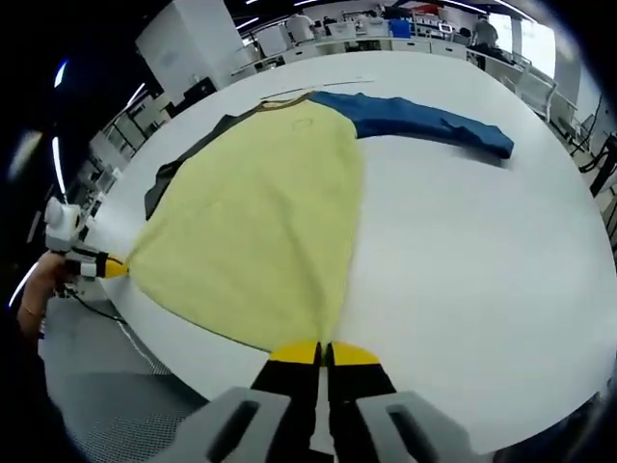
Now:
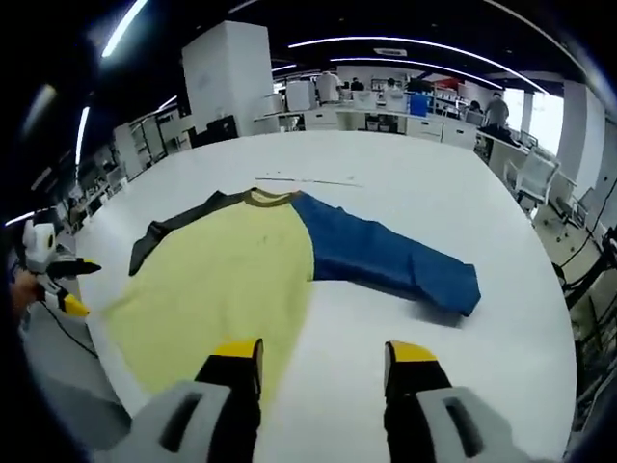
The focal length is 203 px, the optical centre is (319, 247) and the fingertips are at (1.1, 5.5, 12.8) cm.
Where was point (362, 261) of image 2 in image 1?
[399, 119]
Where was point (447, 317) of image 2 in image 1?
[490, 159]
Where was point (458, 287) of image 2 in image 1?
[491, 134]
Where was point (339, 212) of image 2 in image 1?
[360, 96]
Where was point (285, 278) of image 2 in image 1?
[330, 144]
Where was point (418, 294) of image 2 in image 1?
[461, 139]
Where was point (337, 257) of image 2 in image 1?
[376, 117]
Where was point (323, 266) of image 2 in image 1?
[365, 125]
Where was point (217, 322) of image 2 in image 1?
[270, 208]
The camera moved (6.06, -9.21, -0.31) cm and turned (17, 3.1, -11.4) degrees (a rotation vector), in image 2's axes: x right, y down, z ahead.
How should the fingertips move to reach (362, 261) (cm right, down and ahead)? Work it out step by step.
Same point in image 1: (399, 119)
Lens distortion: too large to triangulate
Depth ≈ 25.3 cm
Right of the camera = (x - centre x) · depth / focal length = (362 - 319) · 25.3 / 203 = 5.4 cm
Down from the camera = (y - centre y) · depth / focal length = (261 - 247) · 25.3 / 203 = 1.7 cm
From the fingertips = (right, down, depth) - fingertips = (5.4, 1.7, 25.3) - (1.1, 5.5, 12.8) = (4.3, -3.8, 12.5) cm
Would the fingertips close on that exact spot? no
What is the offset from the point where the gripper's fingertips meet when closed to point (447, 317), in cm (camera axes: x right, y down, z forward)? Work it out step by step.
Same point in image 1: (490, 159)
Lens distortion: too large to triangulate
Depth ≈ 18.9 cm
Right of the camera ≈ 14.6 cm
Down from the camera ≈ 8.0 cm
From the fingertips = (right, down, depth) - fingertips = (14.6, 8.0, 18.9) - (1.1, 5.5, 12.8) = (13.5, 2.5, 6.1) cm
Would the fingertips close on that exact spot? no
